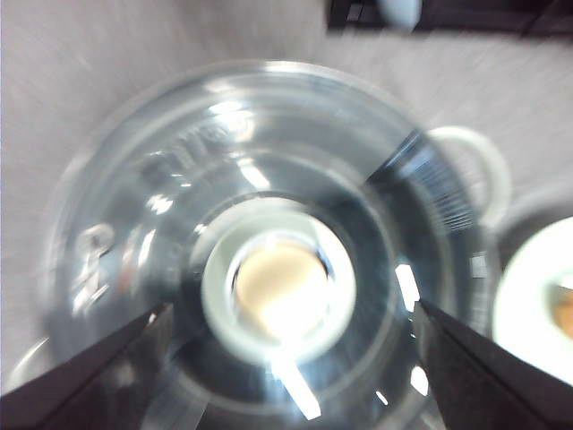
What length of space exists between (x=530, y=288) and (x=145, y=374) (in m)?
0.37

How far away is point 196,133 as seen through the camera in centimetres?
23.8

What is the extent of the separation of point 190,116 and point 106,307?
122mm

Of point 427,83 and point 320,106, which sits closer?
point 320,106

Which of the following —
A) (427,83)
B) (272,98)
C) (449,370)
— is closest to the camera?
(449,370)

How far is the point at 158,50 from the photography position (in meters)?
0.37

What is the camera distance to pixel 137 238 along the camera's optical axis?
10.24 inches

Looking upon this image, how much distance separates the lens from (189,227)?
0.986ft

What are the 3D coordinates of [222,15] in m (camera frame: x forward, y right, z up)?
(0.379, -0.070, 0.184)

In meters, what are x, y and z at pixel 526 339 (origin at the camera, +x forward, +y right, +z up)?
(0.367, 0.205, -0.112)

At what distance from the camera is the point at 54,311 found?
21.3 cm

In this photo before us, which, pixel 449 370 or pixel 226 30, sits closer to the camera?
pixel 449 370

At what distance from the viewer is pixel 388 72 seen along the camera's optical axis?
390 mm

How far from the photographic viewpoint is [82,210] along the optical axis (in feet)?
0.72

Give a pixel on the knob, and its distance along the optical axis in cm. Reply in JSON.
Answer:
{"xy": [278, 290], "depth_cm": 16.6}

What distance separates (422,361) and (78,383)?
9.0 cm

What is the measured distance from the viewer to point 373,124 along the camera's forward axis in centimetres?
23.9

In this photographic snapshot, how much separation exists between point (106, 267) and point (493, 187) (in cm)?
24.0
